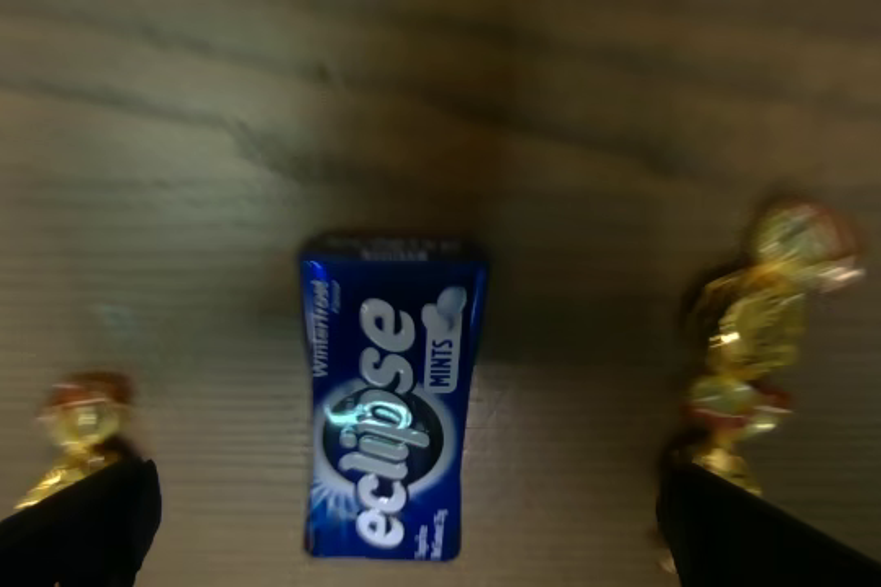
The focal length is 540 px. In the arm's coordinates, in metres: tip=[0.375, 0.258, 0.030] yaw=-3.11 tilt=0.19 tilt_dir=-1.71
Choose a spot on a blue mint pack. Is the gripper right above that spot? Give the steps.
Blue mint pack: pixel (394, 400)
Where the gripper would land: (414, 417)
Gap right in the picture ≈ -0.004 m
Gap up in the picture ≈ 0.004 m
Picture right, in the arm's axes = (cos(yaw), sin(yaw)) = (cos(-3.11), sin(-3.11)) = (-1.000, -0.032)
Picture up, in the arm's axes = (-sin(yaw), cos(yaw)) = (0.032, -1.000)
Move = gap right × picture right + gap up × picture up = -0.004 × (-1.000, -0.032) + 0.004 × (0.032, -1.000) = (0.004, -0.004) m
New position = tip + move = (0.375, 0.258) + (0.004, -0.004) = (0.379, 0.254) m
Distance to move = √(0.004² + (-0.004)²) = 0.006 m
Lined up (within 0.02 m)? 0.006 < 0.02, so yes
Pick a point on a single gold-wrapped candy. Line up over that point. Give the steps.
Single gold-wrapped candy: pixel (80, 428)
Where the gripper would land: (414, 417)
Gap right in the picture ≈ -0.082 m
Gap up in the picture ≈ -0.013 m
Picture right, in the arm's axes = (cos(yaw), sin(yaw)) = (cos(-3.11), sin(-3.11)) = (-1.000, -0.032)
Picture up, in the arm's axes = (-sin(yaw), cos(yaw)) = (0.032, -1.000)
Move = gap right × picture right + gap up × picture up = -0.082 × (-1.000, -0.032) + (-0.013) × (0.032, -1.000) = (0.082, 0.016) m
New position = tip + move = (0.375, 0.258) + (0.082, 0.016) = (0.457, 0.274) m
Distance to move = √(0.082² + 0.016²) = 0.084 m
Lined up already (within 0.02 m)? 0.084 ≥ 0.02, so no
